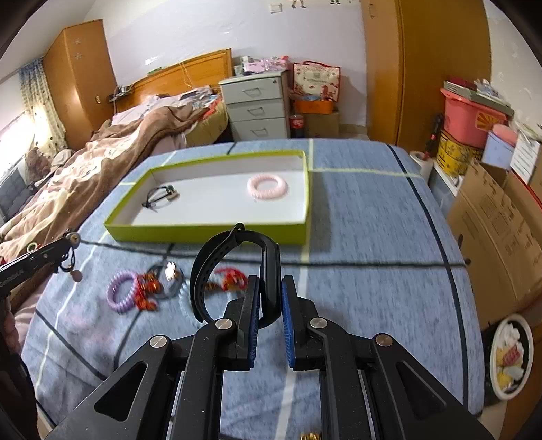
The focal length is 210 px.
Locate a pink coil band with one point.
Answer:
(267, 186)

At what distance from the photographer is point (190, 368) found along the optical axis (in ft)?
0.168

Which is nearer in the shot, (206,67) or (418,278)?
(418,278)

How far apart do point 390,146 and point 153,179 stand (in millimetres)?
452

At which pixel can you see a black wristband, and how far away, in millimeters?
(228, 270), 190 millimeters

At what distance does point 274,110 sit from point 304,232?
1251 mm

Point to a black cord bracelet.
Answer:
[161,197]

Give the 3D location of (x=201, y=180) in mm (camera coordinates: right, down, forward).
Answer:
(-113, -64, 330)

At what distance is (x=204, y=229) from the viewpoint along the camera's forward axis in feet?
0.683

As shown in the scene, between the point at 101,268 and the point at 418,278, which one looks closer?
the point at 418,278

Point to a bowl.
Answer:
[510,356]

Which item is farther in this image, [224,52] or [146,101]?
[146,101]

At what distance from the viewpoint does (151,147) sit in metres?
0.713

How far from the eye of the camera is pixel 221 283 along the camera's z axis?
17.4cm

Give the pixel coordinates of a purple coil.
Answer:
(123, 291)

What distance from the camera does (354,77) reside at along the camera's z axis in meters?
1.303

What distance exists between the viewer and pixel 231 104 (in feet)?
4.025

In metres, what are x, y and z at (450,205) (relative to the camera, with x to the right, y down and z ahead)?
(0.661, -0.061, 0.578)

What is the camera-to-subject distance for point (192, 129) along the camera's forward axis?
1009 millimetres

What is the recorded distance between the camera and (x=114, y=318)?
0.540 ft

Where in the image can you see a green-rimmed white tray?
(208, 232)

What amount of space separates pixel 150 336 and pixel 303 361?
0.161 m

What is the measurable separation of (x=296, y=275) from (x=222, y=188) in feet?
0.581
